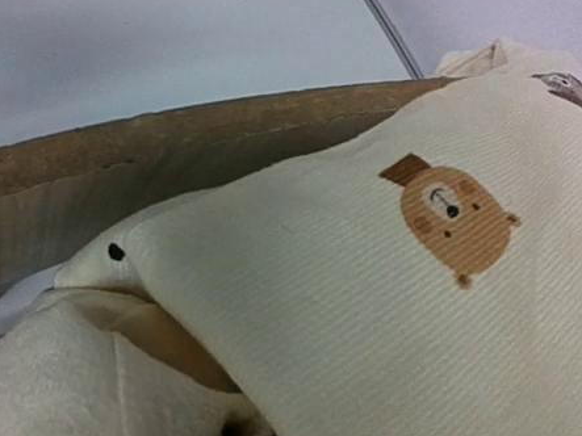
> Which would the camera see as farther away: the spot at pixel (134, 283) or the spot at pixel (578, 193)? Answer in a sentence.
As for the spot at pixel (134, 283) and the spot at pixel (578, 193), the farther away is the spot at pixel (578, 193).
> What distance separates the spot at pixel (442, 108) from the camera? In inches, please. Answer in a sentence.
Seen from the camera, the spot at pixel (442, 108) lies at a depth of 4.8 inches.
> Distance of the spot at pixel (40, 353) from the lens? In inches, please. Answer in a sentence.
The estimated depth of the spot at pixel (40, 353) from the camera is 2.6 inches.
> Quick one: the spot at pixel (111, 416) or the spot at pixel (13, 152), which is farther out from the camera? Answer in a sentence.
Seen from the camera, of the spot at pixel (13, 152) and the spot at pixel (111, 416) the further one is the spot at pixel (13, 152).
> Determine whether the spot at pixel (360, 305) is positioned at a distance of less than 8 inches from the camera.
yep
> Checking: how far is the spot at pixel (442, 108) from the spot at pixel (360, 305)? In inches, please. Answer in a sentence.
The 3D distance between the spot at pixel (442, 108) and the spot at pixel (360, 305) comes to 2.7 inches.
